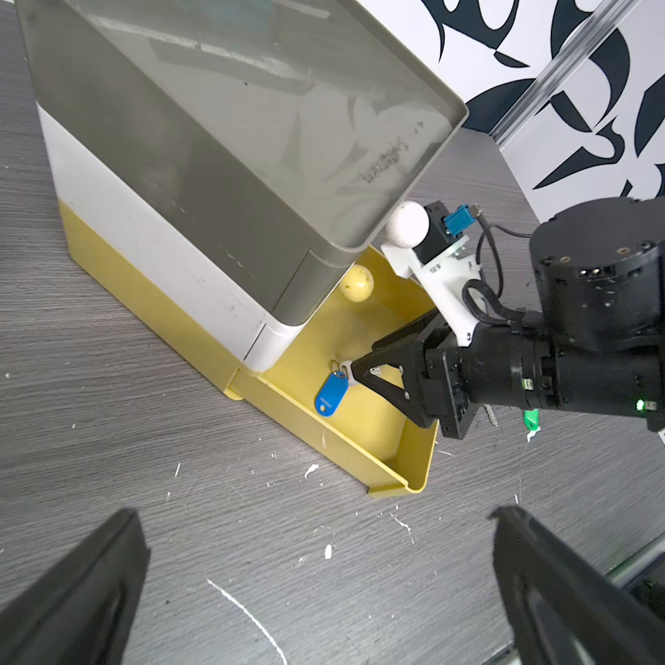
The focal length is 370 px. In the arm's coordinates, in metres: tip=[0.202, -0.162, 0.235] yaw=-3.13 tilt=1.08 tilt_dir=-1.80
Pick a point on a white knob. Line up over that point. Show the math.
White knob: at (408, 223)
Spot straight below the gripper: (189, 554)
Gap right in the image ≈ 0.093 m
Gap up in the image ≈ 0.183 m
Image right, in the arm's axes = (cos(yaw), sin(yaw)) = (cos(-3.13), sin(-3.13)) = (-1.000, -0.012)
Image up, in the arm's axes = (-sin(yaw), cos(yaw)) = (0.012, -1.000)
Move = gap right × image right + gap up × image up = 0.093 × (-1.000, -0.012) + 0.183 × (0.012, -1.000) = (-0.091, -0.184) m
Goal = tip + move = (0.202, -0.162) + (-0.091, -0.184) = (0.111, -0.346) m
Length of the move = √((-0.091)² + (-0.184)²) = 0.205 m
Lined up already (within 0.02 m)? 0.205 ≥ 0.02, so no
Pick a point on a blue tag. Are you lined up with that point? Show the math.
Blue tag: at (330, 395)
Spot straight below the gripper: (189, 554)
Gap right in the image ≈ 0.110 m
Gap up in the image ≈ 0.126 m
Image right, in the arm's axes = (cos(yaw), sin(yaw)) = (cos(-3.13), sin(-3.13)) = (-1.000, -0.012)
Image up, in the arm's axes = (-sin(yaw), cos(yaw)) = (0.012, -1.000)
Move = gap right × image right + gap up × image up = 0.110 × (-1.000, -0.012) + 0.126 × (0.012, -1.000) = (-0.108, -0.127) m
Goal = tip + move = (0.202, -0.162) + (-0.108, -0.127) = (0.094, -0.289) m
Length of the move = √((-0.108)² + (-0.127)²) = 0.167 m
Lined up (within 0.02 m)? 0.167 ≥ 0.02, so no
